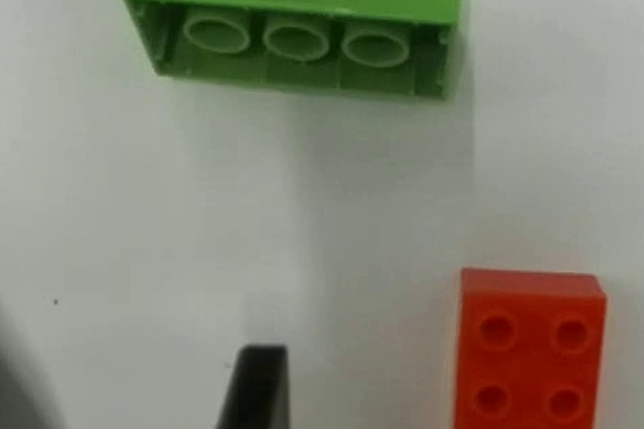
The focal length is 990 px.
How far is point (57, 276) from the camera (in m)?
0.237
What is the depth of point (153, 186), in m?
0.230
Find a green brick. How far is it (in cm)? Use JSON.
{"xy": [275, 2], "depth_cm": 18.2}
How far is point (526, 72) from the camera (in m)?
0.217
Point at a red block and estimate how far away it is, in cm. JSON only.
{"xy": [533, 313], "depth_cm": 20.9}
